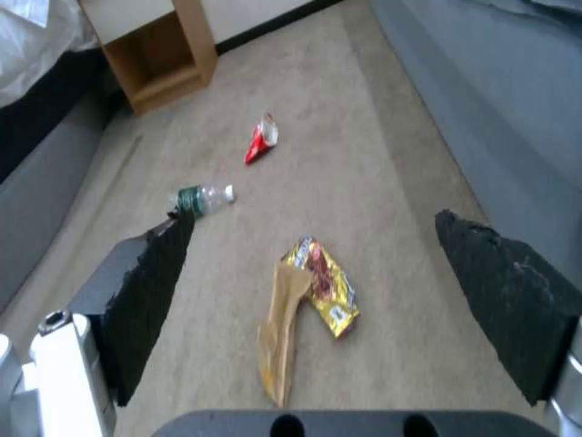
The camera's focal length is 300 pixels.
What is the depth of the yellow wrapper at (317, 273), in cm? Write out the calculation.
Actual size ≈ 18.5 cm
Edge pixels: (297, 242), (352, 324)
Size in the image = √((352 - 297)² + (324 - 242)²) = 99 px
Depth = focal length · actual size / size in the image = 300 · 18.5 / 99 = 56.1 cm
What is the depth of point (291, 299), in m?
0.515
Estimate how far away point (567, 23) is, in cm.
28.4
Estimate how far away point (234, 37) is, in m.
1.607
